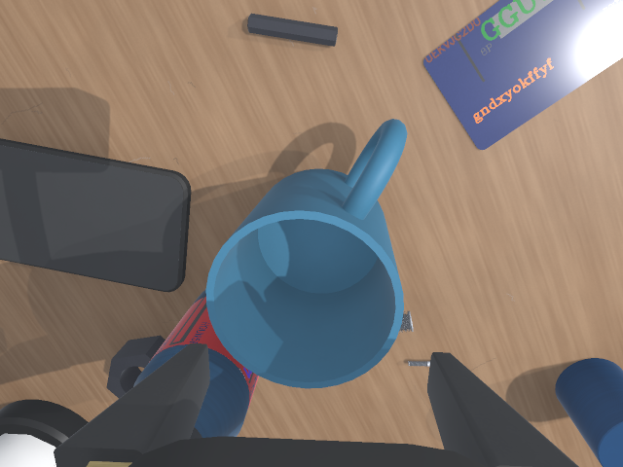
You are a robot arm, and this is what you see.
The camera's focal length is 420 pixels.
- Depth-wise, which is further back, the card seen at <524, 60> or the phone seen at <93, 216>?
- the phone
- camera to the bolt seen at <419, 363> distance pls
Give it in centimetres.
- approx. 24.9cm
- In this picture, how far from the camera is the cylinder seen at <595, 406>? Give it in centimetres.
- approx. 21.5cm
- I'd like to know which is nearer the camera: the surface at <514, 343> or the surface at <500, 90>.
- the surface at <500, 90>
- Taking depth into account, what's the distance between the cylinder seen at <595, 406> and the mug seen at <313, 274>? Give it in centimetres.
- approx. 16.0cm
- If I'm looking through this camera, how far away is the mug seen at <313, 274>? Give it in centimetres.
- approx. 23.7cm
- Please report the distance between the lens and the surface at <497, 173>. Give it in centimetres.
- approx. 21.3cm
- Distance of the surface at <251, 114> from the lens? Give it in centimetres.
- approx. 21.5cm
